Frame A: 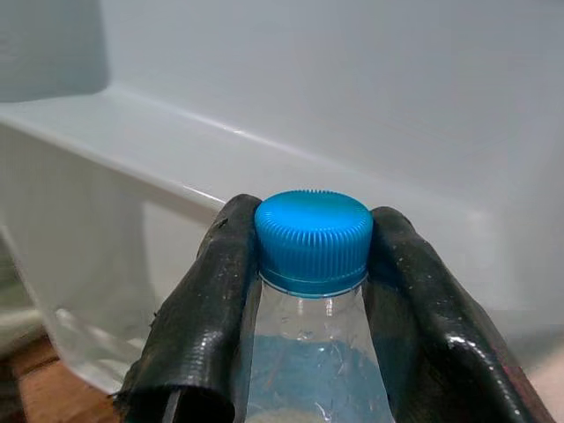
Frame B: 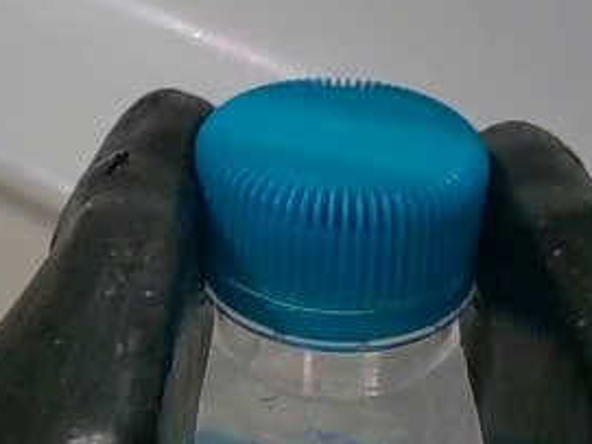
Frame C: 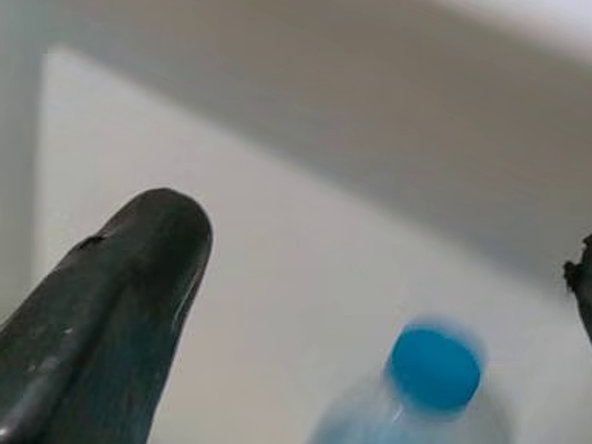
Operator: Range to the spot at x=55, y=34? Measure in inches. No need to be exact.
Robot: 11
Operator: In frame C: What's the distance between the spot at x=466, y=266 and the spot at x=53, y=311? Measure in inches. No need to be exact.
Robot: 7
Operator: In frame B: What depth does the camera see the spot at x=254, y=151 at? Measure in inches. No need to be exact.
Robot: 3
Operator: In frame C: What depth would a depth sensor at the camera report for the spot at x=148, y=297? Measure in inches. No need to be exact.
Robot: 3
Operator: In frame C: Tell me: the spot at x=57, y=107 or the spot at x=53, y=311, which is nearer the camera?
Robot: spot at x=53, y=311
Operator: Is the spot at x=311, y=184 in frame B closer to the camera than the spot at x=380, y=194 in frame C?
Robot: yes
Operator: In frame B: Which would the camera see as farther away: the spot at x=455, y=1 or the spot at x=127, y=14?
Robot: spot at x=127, y=14
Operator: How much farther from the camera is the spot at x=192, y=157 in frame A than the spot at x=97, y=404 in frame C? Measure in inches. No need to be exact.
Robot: 5
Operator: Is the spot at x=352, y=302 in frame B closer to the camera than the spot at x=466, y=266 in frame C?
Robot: yes
